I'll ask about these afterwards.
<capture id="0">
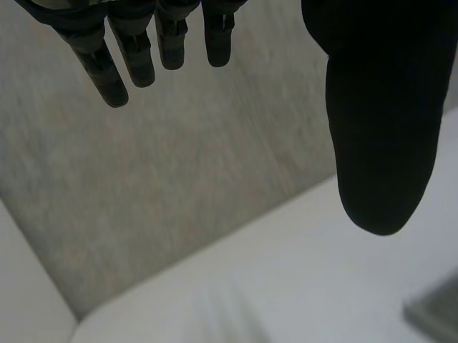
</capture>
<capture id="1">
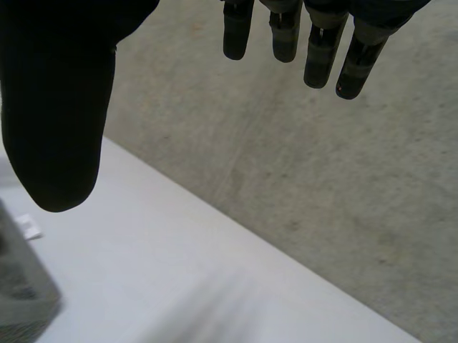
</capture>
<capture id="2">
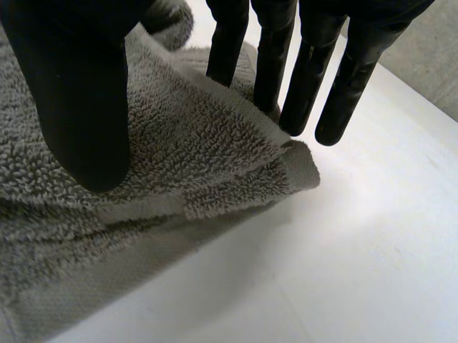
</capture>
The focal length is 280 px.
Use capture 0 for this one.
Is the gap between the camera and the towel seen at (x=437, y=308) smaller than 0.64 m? yes
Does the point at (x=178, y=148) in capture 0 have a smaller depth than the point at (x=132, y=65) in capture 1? yes
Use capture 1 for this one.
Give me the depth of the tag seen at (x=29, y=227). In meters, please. 0.398
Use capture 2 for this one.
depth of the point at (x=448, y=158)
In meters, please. 0.357
